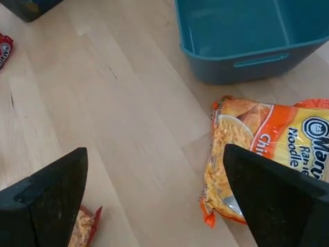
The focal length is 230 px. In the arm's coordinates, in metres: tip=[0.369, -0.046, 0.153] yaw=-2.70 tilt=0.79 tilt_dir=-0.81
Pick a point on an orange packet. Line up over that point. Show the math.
Orange packet: at (268, 147)
Going straight down, the gripper lands at: (185, 190)
Offset right in the image ≈ 0.083 m
Offset up in the image ≈ 0.034 m
Image right, in the arm's axes = (cos(yaw), sin(yaw)) = (cos(-2.70), sin(-2.70)) = (-0.904, -0.427)
Image up, in the arm's axes = (-sin(yaw), cos(yaw)) = (0.427, -0.904)
Move = offset right * image right + offset up * image up = 0.083 * (-0.904, -0.427) + 0.034 * (0.427, -0.904) = (-0.061, -0.066) m
Target = tip + move = (0.369, -0.046) + (-0.061, -0.066) = (0.308, -0.112) m
Length of the move = sqrt((-0.061)^2 + (-0.066)^2) = 0.090 m
Lined up before moving (within 0.02 m)? 0.090 >= 0.02, so no
